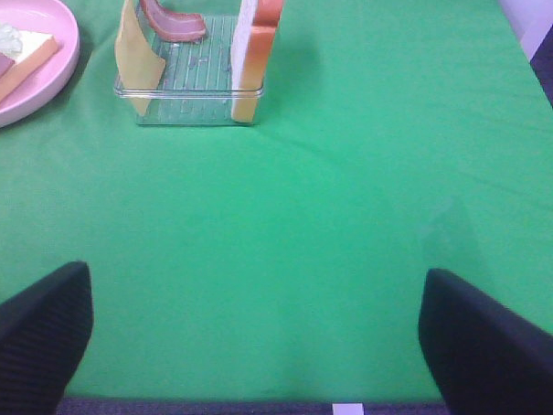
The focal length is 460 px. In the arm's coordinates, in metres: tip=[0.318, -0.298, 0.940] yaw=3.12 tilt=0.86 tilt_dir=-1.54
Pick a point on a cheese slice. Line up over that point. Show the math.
Cheese slice: at (142, 67)
Spot straight below the gripper: (272, 377)
Error right in the image ≈ -0.118 m
Error up in the image ≈ 0.273 m
Image right, in the arm's axes = (cos(yaw), sin(yaw)) = (cos(3.12), sin(3.12)) = (-1.000, 0.022)
Image up, in the arm's axes = (-sin(yaw), cos(yaw)) = (-0.022, -1.000)
Move = error right × image right + error up × image up = -0.118 × (-1.000, 0.022) + 0.273 × (-0.022, -1.000) = (0.112, -0.276) m
Target = tip + move = (0.318, -0.298) + (0.112, -0.276) = (0.430, -0.574) m
Distance to move = √(0.112² + (-0.276)²) = 0.298 m
Already lined up (within 0.02 m)? 0.298 ≥ 0.02, so no
